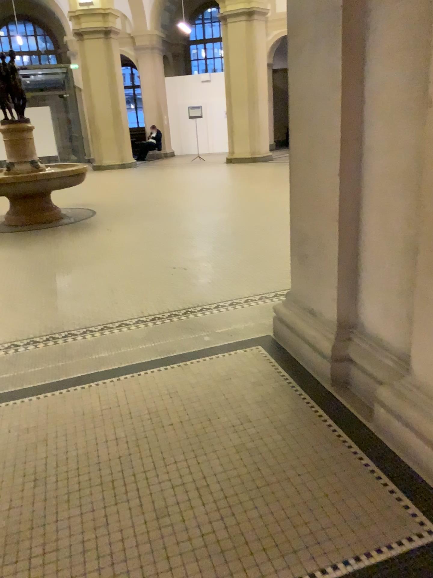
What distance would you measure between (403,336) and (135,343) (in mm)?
1744

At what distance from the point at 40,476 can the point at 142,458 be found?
42cm

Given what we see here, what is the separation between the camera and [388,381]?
208 centimetres

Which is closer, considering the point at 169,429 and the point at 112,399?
the point at 169,429

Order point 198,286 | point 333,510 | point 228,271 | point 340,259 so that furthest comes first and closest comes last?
1. point 228,271
2. point 198,286
3. point 340,259
4. point 333,510

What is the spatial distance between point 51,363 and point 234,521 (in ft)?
5.57

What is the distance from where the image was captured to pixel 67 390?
2643 mm

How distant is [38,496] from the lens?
188 cm

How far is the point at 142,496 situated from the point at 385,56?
201 cm

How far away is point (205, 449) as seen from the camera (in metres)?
2.08

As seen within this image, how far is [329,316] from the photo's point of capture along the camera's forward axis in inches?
101

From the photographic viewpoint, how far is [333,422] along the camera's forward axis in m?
2.19

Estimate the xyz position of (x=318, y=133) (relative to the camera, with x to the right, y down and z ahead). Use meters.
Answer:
(0.50, -0.73, 2.35)

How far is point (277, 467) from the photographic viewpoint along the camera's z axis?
194cm

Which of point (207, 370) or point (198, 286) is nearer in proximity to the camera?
point (207, 370)

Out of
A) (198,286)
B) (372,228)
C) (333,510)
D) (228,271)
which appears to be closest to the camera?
(333,510)

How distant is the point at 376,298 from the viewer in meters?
2.28

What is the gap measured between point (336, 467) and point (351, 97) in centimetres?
159

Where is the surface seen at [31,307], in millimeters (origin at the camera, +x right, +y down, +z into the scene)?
(-1517, 201, 3936)

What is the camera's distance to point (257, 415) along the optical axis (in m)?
2.29

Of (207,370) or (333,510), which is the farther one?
(207,370)

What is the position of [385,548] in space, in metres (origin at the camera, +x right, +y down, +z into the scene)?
(0.55, 0.86, 1.55)

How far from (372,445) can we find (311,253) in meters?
1.05
